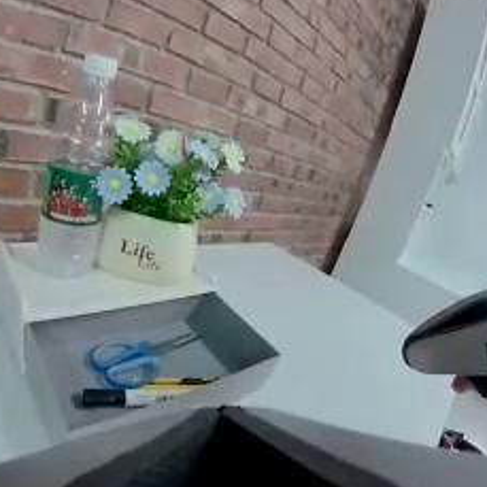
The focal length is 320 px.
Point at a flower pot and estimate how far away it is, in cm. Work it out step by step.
Position in the image: (152, 252)
Opposite edges: (141, 279), (153, 220)
Span in the image = sqrt((153 - 141)**2 + (279 - 220)**2) = 60 px
Physical span ~ 6.9 cm
Distance from the camera = focal length * physical span / span in the image = 320 * 6.9 / 60 = 36.8 cm
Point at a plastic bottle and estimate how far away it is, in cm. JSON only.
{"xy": [71, 213], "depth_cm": 30.1}
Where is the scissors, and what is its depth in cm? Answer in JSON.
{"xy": [128, 364], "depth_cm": 31.8}
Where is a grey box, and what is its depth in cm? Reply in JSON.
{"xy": [232, 354], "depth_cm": 38.0}
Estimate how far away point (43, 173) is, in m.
0.481
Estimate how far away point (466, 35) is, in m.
0.928
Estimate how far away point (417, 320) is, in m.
1.133
